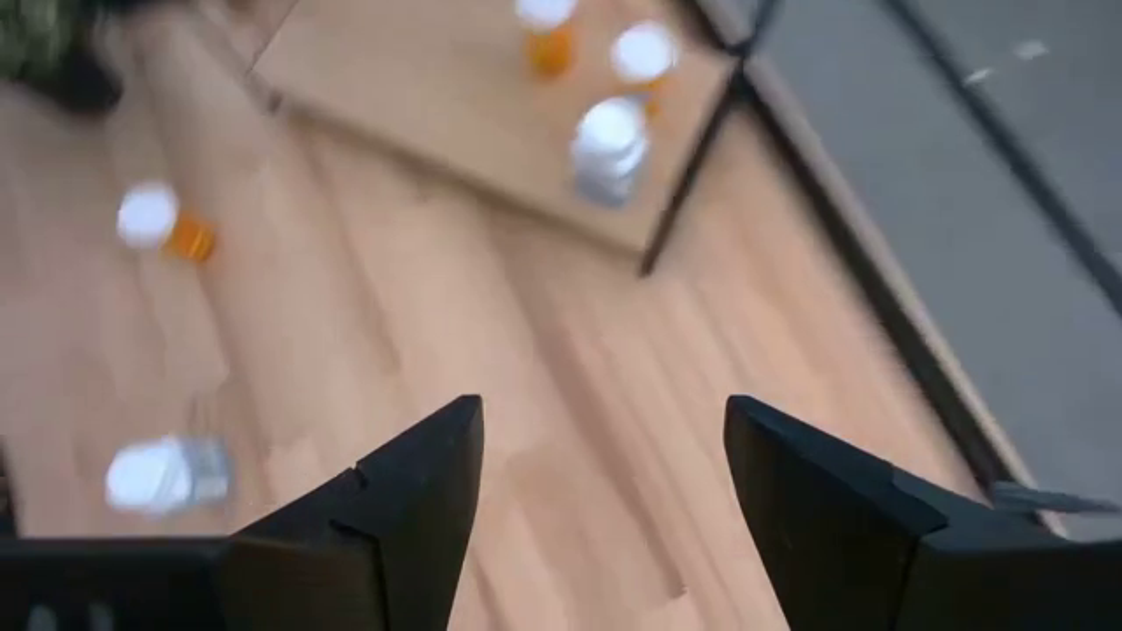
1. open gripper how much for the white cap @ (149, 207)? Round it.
about 2 in
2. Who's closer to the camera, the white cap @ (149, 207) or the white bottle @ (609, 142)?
the white bottle
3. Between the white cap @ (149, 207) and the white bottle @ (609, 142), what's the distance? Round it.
about 15 in
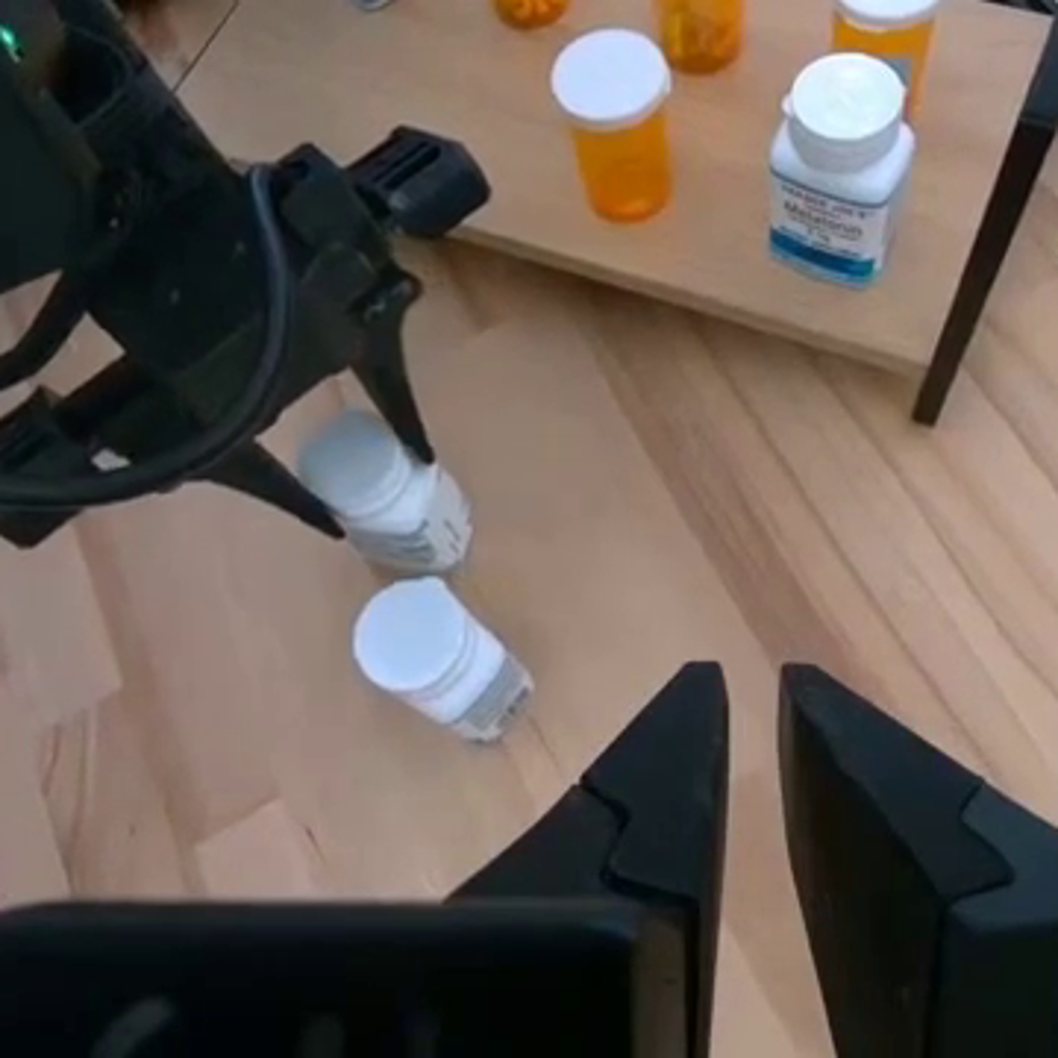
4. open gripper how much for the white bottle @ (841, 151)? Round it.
about 2 in
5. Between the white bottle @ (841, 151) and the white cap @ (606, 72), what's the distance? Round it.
about 4 in
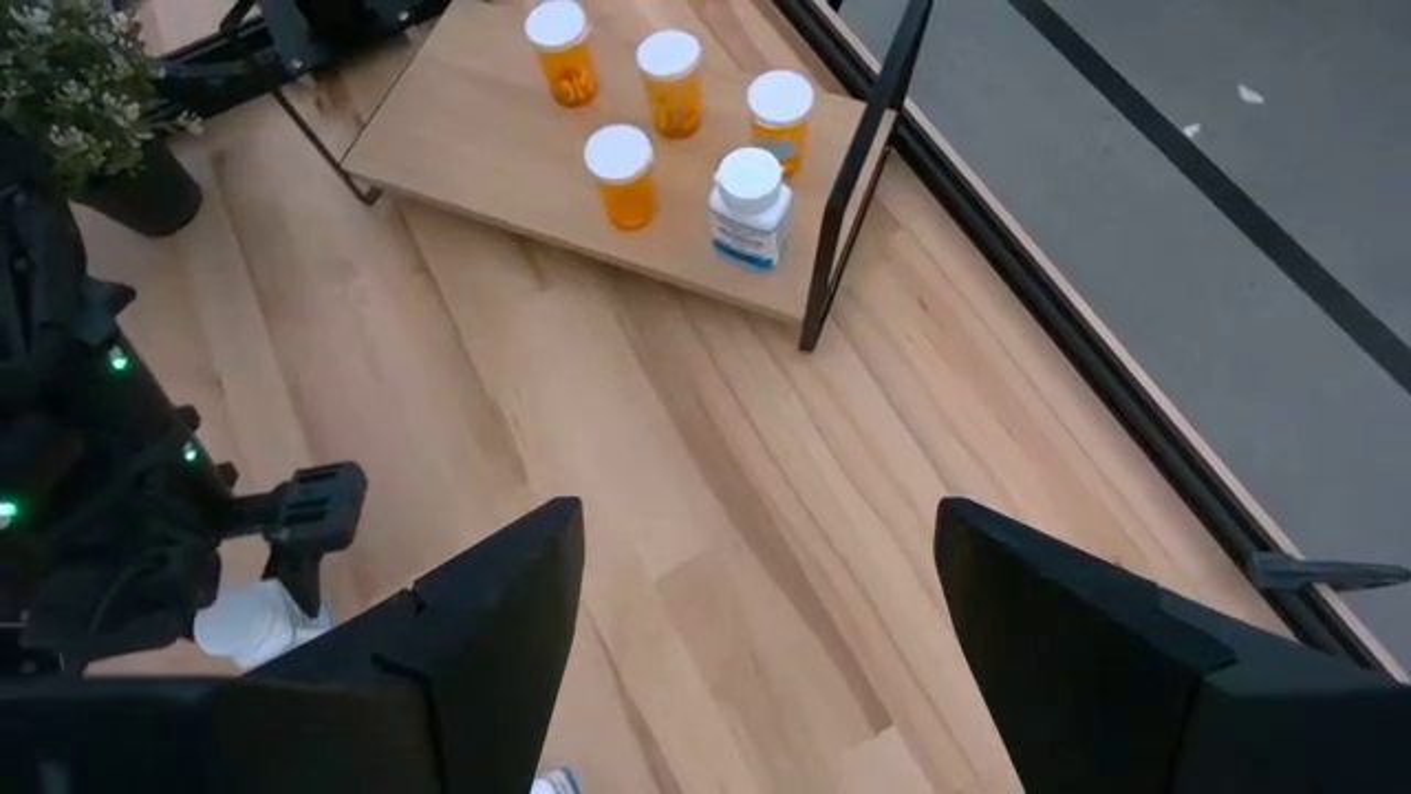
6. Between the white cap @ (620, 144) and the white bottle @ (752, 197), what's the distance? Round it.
about 4 in
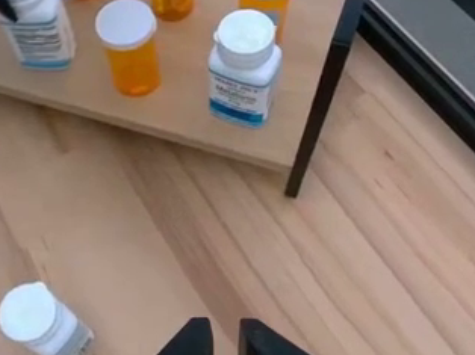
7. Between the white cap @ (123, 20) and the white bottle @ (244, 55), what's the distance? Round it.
about 4 in
